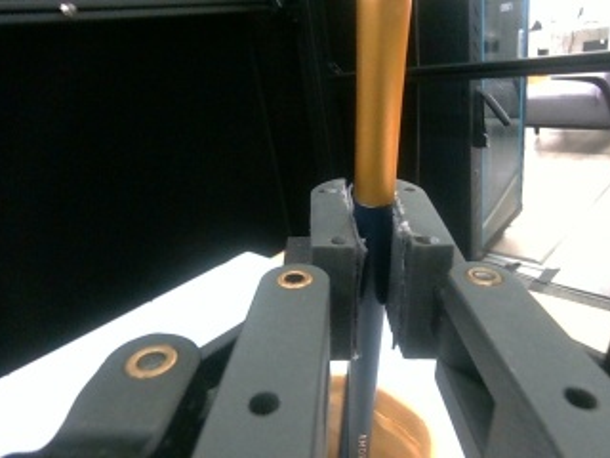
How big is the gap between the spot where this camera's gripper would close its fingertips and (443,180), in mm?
1337

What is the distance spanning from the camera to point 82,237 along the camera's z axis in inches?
38.67

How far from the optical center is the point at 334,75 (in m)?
1.244

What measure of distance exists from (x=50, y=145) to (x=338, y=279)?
100.0 centimetres

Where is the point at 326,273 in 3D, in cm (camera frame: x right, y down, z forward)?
(0.4, 0.8, 7.6)

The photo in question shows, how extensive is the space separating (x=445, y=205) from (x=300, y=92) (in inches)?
24.08

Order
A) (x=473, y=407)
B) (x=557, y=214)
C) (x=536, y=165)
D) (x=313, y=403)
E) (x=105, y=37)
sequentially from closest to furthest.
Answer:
1. (x=313, y=403)
2. (x=473, y=407)
3. (x=105, y=37)
4. (x=557, y=214)
5. (x=536, y=165)

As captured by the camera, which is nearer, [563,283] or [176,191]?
[176,191]

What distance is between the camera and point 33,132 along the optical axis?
2.895 feet

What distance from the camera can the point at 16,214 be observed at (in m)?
0.890

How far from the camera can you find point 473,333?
0.063 metres

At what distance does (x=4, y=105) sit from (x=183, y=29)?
428mm

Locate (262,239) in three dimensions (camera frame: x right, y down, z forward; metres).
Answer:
(-0.134, 0.034, 1.342)

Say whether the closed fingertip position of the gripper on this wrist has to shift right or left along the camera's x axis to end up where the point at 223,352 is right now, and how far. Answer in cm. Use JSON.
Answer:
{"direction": "left", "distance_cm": 3.0}

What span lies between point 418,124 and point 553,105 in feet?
7.055

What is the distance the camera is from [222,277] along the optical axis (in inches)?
17.68

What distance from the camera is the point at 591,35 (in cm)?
322.4

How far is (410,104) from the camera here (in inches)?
47.74

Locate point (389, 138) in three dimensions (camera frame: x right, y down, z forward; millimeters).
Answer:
(18, -19, 87)

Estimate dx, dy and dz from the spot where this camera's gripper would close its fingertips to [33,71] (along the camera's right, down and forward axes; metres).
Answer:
(-0.557, -0.321, 0.753)

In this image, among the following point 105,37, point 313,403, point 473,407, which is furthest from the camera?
point 105,37

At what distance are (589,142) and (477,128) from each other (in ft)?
7.662

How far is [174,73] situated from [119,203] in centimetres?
34.6

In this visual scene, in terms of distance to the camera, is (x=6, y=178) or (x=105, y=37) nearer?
(x=6, y=178)

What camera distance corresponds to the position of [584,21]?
3.224 m

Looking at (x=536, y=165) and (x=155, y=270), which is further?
(x=536, y=165)

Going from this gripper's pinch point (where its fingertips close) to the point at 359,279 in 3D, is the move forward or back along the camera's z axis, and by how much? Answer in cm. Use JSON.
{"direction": "back", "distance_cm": 2.7}
